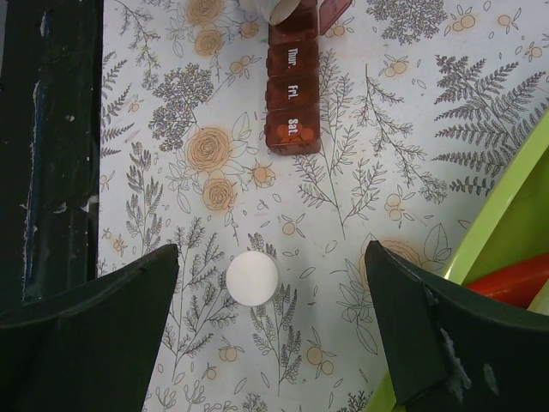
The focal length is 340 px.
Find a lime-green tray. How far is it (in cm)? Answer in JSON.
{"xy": [508, 233], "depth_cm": 20.5}
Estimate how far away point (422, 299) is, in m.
0.09
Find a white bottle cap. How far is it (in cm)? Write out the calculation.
Location: (252, 272)
Edges: (253, 251), (253, 305)
Span in the image = 305 − 251 = 54 px
Actual span ≈ 3.8 cm
Depth = focal length × actual span ÷ span in the image = 340 × 3.8 ÷ 54 = 23.9 cm
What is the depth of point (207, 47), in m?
0.30
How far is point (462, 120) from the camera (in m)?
0.23
